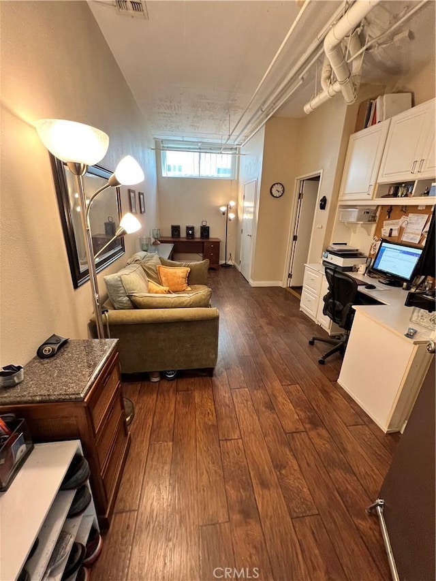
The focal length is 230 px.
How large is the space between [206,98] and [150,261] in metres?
2.43

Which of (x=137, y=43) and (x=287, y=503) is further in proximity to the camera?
(x=137, y=43)

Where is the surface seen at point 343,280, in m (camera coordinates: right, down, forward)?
(1.17, -0.10, 2.19)

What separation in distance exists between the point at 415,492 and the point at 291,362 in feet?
4.89

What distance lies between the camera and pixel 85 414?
961mm

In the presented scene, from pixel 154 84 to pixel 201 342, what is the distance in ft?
10.7

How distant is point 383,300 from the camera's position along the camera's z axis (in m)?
2.06

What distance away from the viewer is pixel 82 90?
1756mm

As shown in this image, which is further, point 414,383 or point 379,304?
point 379,304

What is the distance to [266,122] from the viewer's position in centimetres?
383

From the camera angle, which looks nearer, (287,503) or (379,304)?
(287,503)

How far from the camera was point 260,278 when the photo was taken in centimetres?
475

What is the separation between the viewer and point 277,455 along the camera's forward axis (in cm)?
151

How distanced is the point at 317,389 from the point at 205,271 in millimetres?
1974

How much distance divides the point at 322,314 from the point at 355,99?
243cm

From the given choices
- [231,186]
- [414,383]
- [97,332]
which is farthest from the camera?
[231,186]

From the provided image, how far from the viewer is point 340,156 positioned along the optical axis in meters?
3.00

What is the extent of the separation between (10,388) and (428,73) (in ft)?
12.8

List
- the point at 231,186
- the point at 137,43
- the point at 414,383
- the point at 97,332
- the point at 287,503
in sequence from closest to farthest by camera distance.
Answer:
the point at 287,503
the point at 414,383
the point at 97,332
the point at 137,43
the point at 231,186

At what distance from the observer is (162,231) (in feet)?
20.5

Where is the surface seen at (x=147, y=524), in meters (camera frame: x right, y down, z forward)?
(-0.35, 1.17, 1.17)

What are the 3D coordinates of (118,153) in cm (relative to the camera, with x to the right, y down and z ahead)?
(-114, -158, 270)

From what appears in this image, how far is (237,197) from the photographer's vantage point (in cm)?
607
